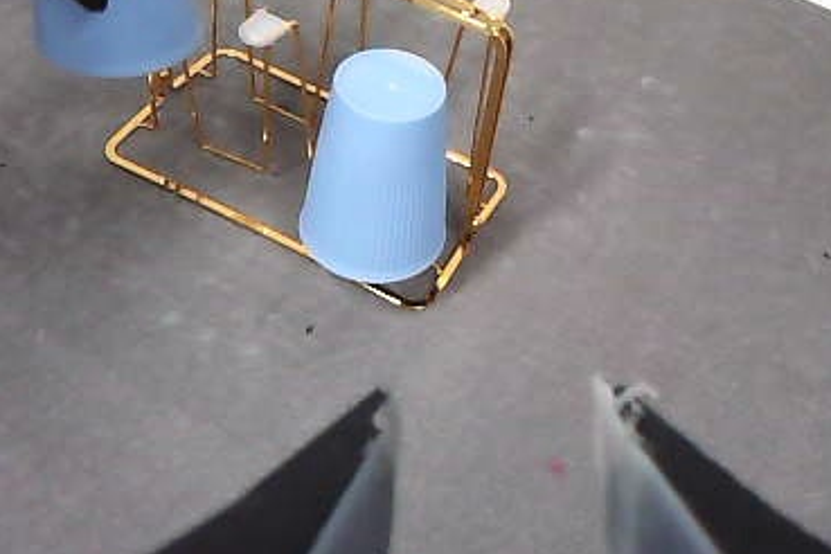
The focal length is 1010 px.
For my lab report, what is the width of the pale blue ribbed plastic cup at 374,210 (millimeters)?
66 millimeters
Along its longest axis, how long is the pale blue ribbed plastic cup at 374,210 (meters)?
0.124 meters
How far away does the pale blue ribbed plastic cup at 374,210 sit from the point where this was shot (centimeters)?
51.2 centimeters
